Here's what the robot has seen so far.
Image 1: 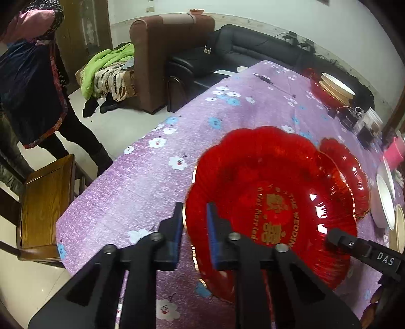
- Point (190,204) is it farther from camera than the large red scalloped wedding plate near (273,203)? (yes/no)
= no
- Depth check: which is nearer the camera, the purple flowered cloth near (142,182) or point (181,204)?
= point (181,204)
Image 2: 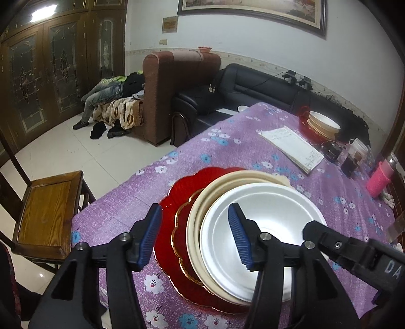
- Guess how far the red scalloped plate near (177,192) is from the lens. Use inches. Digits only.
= 7.7
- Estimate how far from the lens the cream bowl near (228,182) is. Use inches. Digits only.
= 6.5
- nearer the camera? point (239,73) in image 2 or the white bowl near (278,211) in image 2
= white bowl near (278,211) in image 2
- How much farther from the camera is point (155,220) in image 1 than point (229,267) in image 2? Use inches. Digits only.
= 1.2
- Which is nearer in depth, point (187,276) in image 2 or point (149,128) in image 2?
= point (187,276) in image 2
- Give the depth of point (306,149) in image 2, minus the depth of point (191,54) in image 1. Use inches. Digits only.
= -26.9
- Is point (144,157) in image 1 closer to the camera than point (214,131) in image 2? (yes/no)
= yes
